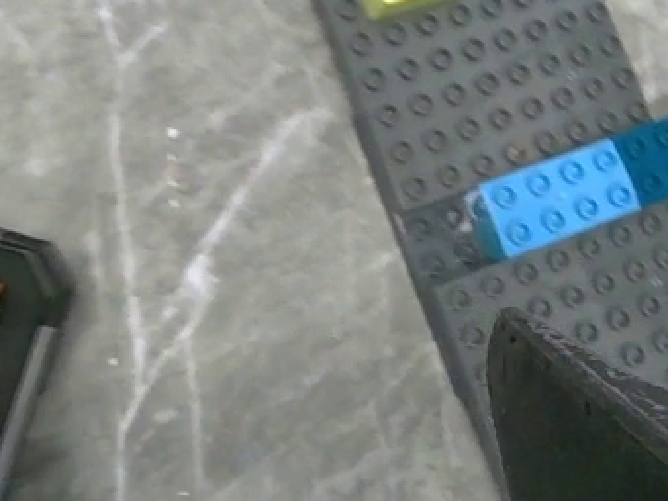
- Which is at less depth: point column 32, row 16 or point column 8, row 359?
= point column 8, row 359
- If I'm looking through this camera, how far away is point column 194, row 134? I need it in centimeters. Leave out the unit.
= 34.6
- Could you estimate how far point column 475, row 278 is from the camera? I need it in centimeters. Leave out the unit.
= 34.8
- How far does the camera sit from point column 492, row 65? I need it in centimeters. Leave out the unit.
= 36.5
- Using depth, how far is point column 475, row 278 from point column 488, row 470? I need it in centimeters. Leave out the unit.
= 8.1
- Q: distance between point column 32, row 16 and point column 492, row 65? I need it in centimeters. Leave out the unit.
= 19.4
